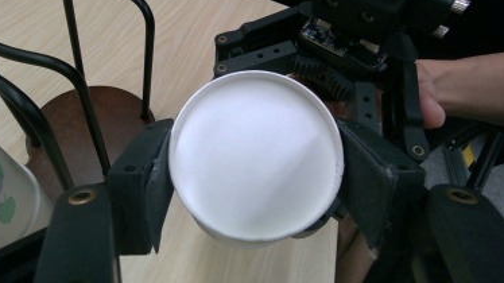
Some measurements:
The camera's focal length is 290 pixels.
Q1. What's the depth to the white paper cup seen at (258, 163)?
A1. About 8.7 centimeters.

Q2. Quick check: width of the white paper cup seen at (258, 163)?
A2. About 5.1 centimeters.

